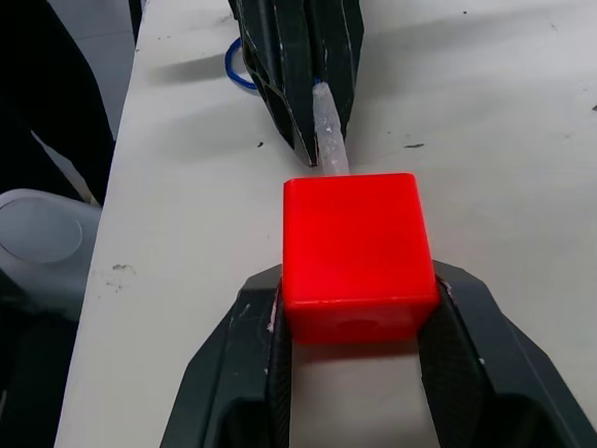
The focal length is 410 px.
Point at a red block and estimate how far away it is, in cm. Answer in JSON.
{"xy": [358, 278], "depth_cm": 7.6}
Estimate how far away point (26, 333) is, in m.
0.28
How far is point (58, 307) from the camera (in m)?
0.29
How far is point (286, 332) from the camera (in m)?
0.08
